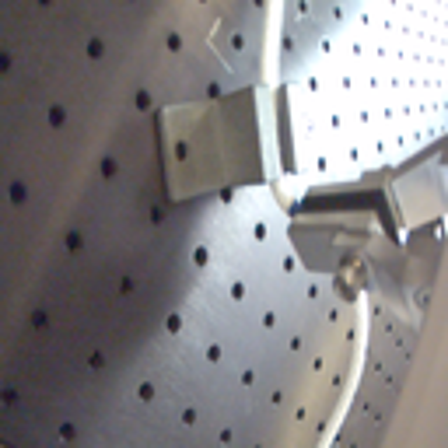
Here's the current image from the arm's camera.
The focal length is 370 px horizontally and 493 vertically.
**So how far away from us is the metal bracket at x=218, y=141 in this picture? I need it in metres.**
0.155 m

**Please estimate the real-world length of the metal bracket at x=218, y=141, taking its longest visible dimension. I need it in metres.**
0.044 m

